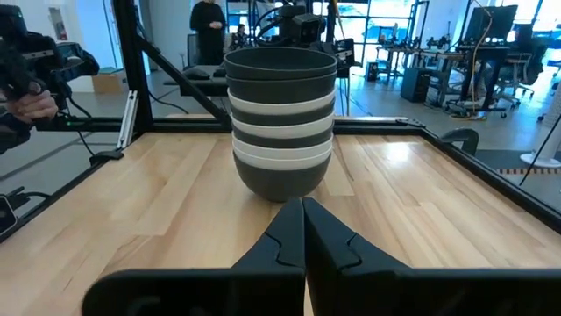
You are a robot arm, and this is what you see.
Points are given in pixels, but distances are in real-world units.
As the crow flies, point x=553, y=185 to point x=207, y=72 is 2.914 m.
The segment joining point x=274, y=136 and point x=525, y=253 has a length of 0.350 m.
Seen from the camera, point x=525, y=253 lies at a depth of 0.357 m.
